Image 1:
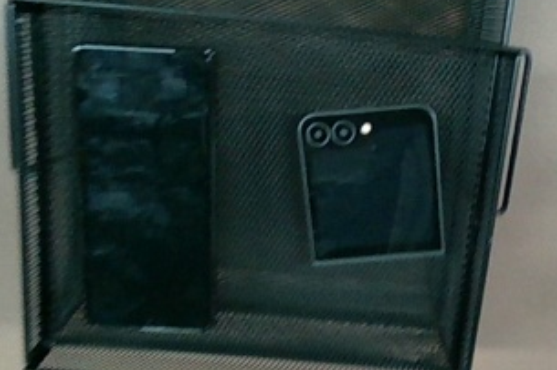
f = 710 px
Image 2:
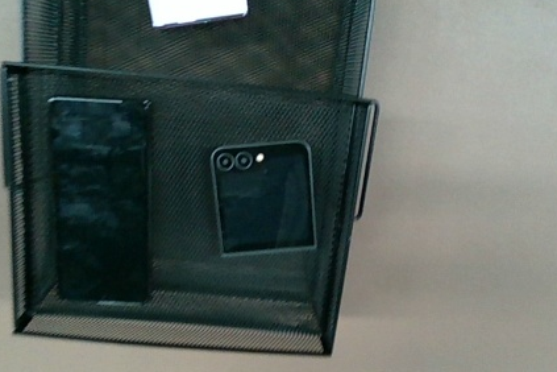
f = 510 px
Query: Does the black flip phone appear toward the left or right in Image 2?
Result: left
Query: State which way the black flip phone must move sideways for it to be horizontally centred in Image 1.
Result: right
